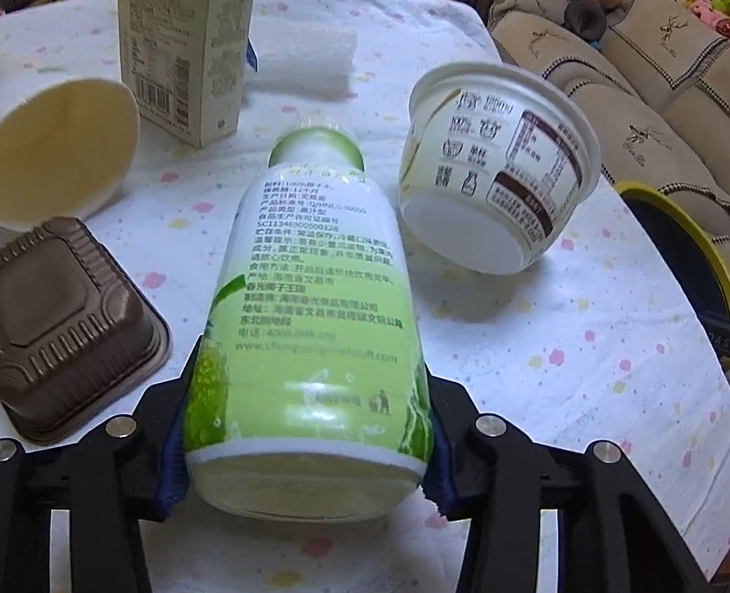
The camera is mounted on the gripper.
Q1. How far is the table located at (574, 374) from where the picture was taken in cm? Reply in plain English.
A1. Measured from the camera, the table located at (574, 374) is 17.4 cm away.

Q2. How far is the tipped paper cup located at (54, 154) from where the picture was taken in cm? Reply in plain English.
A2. Measured from the camera, the tipped paper cup located at (54, 154) is 12.4 cm away.

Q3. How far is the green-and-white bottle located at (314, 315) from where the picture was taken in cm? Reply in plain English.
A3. Measured from the camera, the green-and-white bottle located at (314, 315) is 8.3 cm away.

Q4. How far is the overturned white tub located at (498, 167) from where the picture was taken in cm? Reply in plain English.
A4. Measured from the camera, the overturned white tub located at (498, 167) is 13.4 cm away.

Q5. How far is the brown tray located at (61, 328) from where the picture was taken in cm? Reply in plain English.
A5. Measured from the camera, the brown tray located at (61, 328) is 10.1 cm away.

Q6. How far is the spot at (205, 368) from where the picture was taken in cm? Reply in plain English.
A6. Measured from the camera, the spot at (205, 368) is 7.9 cm away.

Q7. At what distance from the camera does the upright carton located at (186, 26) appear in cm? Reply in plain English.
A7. The upright carton located at (186, 26) lies at roughly 14.2 cm from the camera.

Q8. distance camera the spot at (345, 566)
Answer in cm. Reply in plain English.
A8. The spot at (345, 566) sits 11.3 cm from the camera.

